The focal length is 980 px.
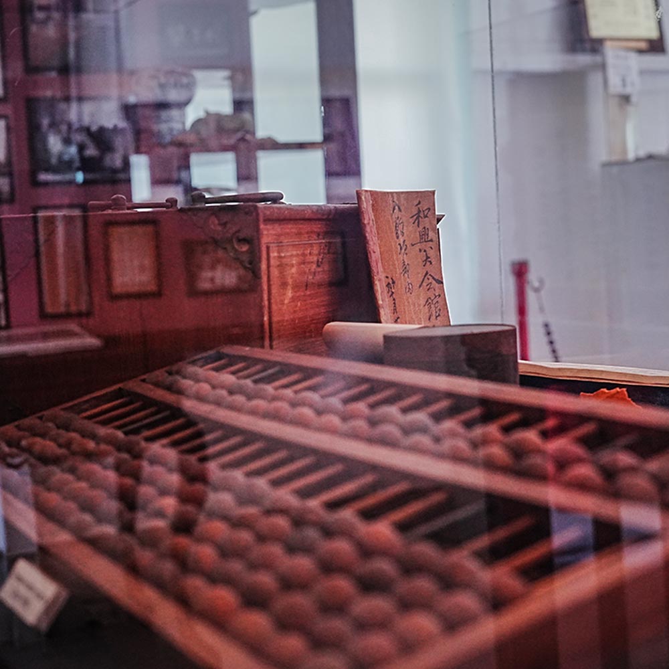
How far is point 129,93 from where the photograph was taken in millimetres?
2016

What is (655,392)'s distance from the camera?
1.75 metres

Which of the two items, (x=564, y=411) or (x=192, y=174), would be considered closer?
(x=564, y=411)

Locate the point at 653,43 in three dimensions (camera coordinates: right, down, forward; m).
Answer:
(1.21, -1.10, 3.72)

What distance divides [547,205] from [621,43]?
702mm

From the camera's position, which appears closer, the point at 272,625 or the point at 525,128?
the point at 272,625

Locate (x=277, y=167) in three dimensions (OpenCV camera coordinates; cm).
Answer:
(-13, -38, 222)

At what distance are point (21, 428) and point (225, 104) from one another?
142 cm

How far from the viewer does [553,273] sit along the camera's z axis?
3.57 meters

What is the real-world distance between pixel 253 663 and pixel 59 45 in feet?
5.09

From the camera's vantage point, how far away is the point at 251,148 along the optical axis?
2459 millimetres

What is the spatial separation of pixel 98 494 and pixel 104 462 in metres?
0.09

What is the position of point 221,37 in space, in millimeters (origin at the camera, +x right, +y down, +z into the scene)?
(-266, -697, 2303)

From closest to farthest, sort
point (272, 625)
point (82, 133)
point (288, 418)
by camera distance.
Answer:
1. point (272, 625)
2. point (288, 418)
3. point (82, 133)

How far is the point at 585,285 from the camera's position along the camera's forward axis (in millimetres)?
3904

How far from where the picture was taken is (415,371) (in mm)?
1035

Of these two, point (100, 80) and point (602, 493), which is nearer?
point (602, 493)

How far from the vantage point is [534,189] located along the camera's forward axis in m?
3.99

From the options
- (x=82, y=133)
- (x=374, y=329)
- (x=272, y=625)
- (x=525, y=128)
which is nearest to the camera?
(x=272, y=625)

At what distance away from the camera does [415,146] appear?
1740mm

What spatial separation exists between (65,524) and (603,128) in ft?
11.0

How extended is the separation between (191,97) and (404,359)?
1418 mm

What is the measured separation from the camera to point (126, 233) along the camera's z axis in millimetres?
1268
